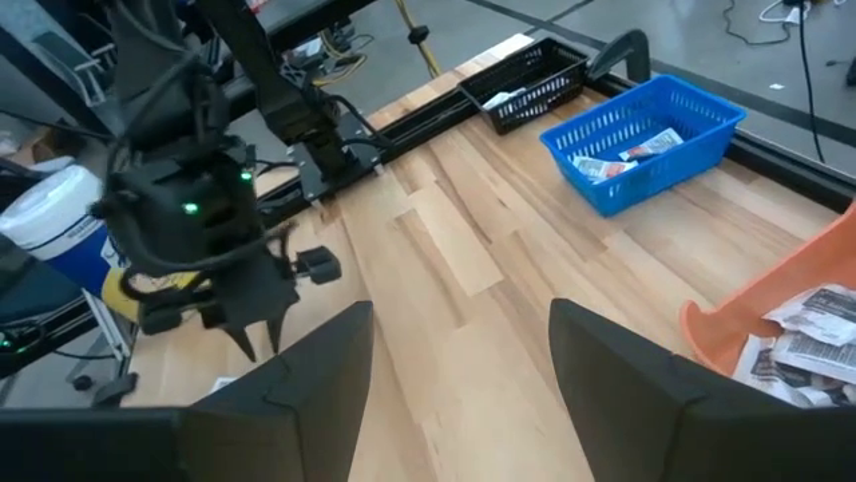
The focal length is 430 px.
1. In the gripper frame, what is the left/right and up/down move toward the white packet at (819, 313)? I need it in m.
right: 0.255 metres, down: 0.090 metres
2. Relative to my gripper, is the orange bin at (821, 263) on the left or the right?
right
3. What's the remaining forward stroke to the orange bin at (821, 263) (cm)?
18.2 centimetres
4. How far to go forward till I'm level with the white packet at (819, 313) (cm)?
15.8 centimetres
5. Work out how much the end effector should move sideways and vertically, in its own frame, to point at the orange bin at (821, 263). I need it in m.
right: 0.269 metres, down: 0.063 metres
